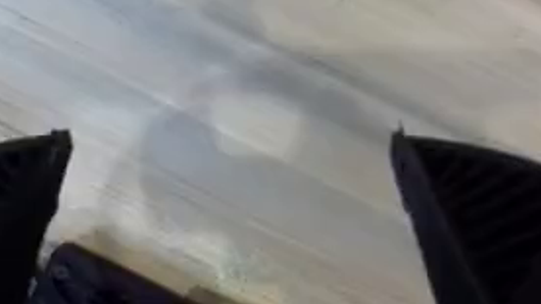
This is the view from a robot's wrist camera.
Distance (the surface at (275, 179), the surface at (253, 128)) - 3.3 cm
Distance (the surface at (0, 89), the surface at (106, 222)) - 9.9 cm
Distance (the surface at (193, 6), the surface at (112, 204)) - 12.5 cm
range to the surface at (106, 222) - 42.2 cm
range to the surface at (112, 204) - 42.1 cm
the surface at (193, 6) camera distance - 40.3 cm
